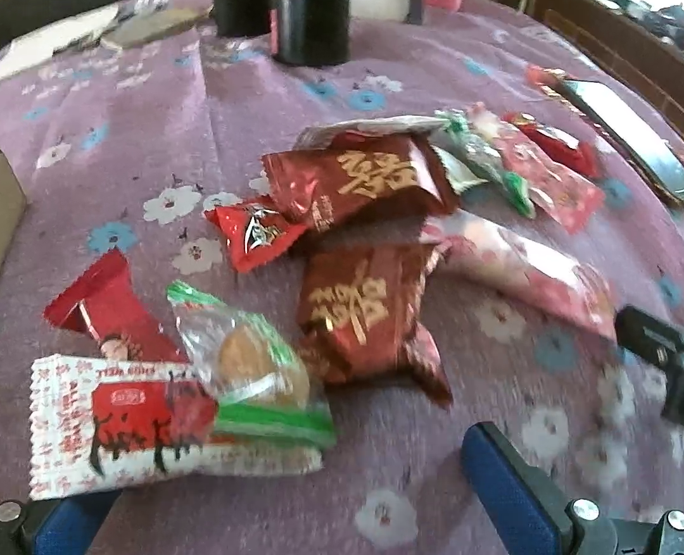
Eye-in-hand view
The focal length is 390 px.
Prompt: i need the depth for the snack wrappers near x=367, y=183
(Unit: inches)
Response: 5.9

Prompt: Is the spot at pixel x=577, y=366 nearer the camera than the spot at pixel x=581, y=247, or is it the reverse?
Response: spot at pixel x=577, y=366

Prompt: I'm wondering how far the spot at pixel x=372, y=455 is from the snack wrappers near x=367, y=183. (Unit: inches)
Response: 3.9

